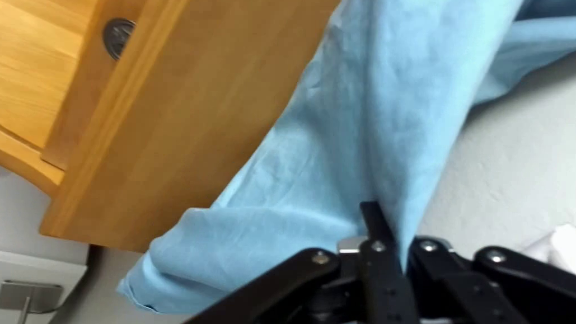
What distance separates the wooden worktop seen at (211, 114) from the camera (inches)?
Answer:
11.7
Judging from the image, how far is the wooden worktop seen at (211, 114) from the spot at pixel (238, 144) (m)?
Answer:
0.035
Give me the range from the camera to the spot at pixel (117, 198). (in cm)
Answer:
33.8
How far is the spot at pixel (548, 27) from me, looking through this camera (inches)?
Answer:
10.6
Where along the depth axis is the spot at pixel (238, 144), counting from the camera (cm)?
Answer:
32.1
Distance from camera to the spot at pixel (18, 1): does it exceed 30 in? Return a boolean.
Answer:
False
